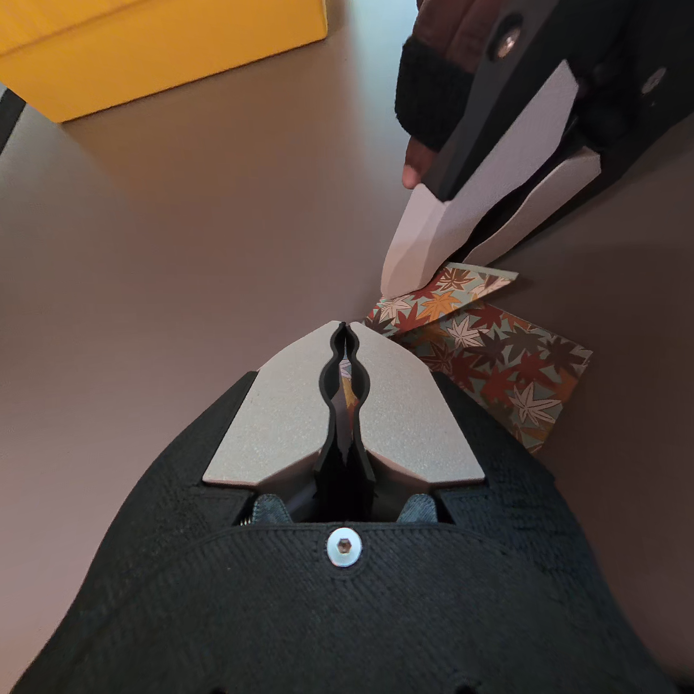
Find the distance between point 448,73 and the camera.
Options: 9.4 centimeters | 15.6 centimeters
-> 9.4 centimeters
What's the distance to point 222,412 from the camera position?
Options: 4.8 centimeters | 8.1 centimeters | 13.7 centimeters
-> 8.1 centimeters
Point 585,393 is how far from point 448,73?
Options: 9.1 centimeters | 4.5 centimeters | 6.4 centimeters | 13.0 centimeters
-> 13.0 centimeters
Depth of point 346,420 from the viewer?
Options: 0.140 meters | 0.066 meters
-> 0.140 meters
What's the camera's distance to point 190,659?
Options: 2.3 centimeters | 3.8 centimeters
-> 3.8 centimeters
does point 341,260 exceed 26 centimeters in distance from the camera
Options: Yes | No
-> No
